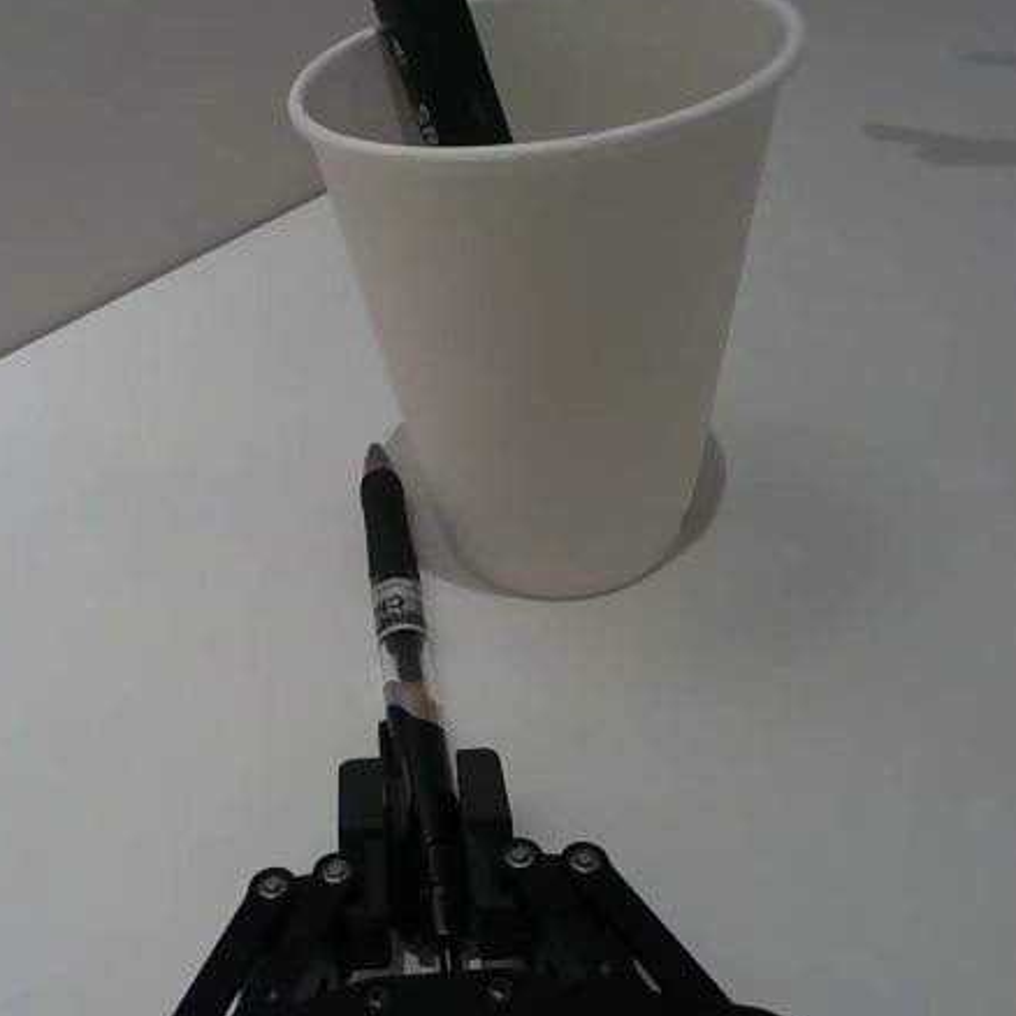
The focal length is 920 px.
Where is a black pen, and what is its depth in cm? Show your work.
Pixel: (425, 26)
Opposite edges: (392, 55), (473, 28)
Size in pixels = √((473 − 392)² + (55 − 28)²) = 85 px
Physical size ≈ 1.7 cm
Depth = focal length × physical size / size in pixels = 920 × 1.7 / 85 = 18.4 cm
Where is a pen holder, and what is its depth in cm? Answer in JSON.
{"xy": [550, 274], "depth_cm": 14.6}
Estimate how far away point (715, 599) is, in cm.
21.0
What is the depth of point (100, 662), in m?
0.23
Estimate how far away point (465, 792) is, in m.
0.16
